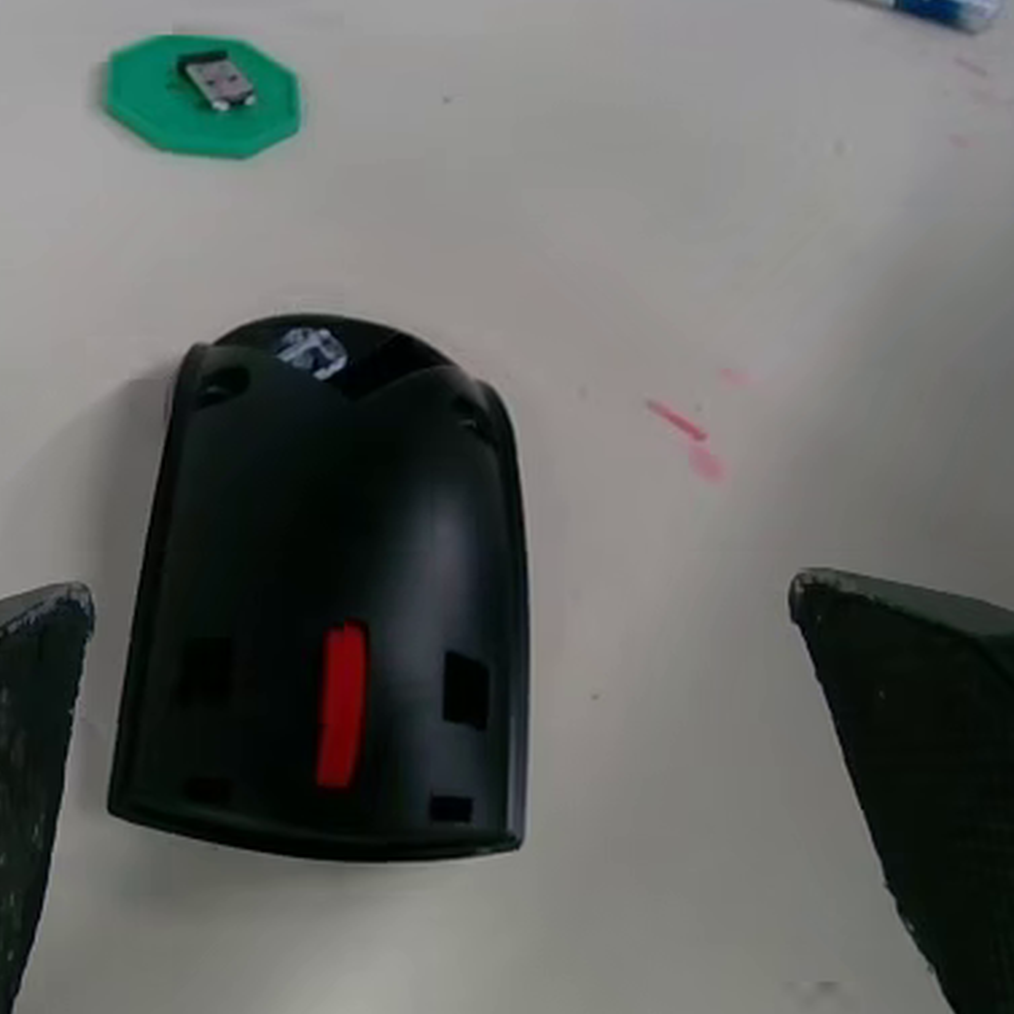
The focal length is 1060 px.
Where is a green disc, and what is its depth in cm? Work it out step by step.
Position in the image: (149, 92)
Opposite edges: (105, 87), (298, 104)
Apparent size = sqrt((298 - 105)**2 + (104 - 87)**2) = 194 px
True size ~ 4.7 cm
Depth = focal length * true size / apparent size = 1060 * 4.7 / 194 = 25.7 cm
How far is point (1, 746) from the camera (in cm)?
7.9
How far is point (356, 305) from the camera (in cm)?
22.8
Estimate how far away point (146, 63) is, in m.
0.262
